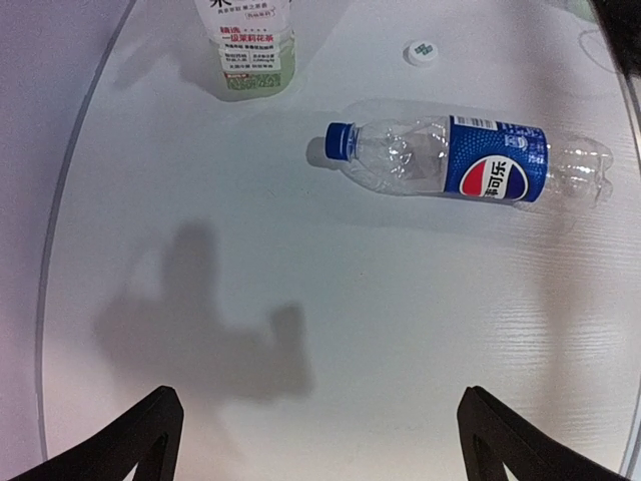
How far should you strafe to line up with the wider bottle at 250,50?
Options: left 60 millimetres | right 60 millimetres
left 60 millimetres
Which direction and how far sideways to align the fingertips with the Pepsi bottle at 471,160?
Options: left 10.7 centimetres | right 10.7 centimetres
right 10.7 centimetres
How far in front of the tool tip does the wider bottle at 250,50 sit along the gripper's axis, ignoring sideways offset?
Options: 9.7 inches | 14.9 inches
9.7 inches
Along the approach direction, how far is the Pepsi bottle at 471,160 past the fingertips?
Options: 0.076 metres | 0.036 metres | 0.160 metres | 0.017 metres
0.160 metres
